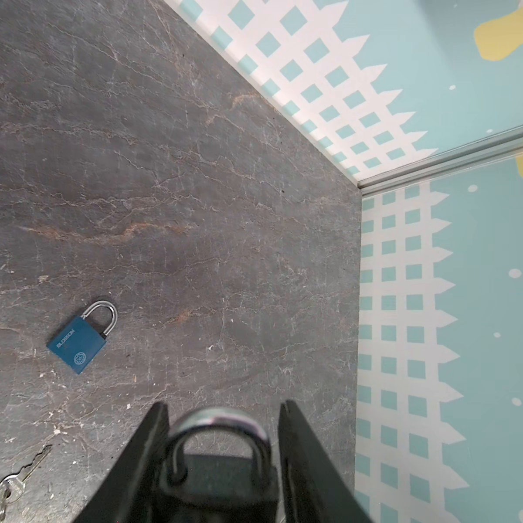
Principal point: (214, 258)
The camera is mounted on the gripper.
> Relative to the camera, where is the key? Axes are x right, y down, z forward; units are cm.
(-16.8, 17.5, 23.2)
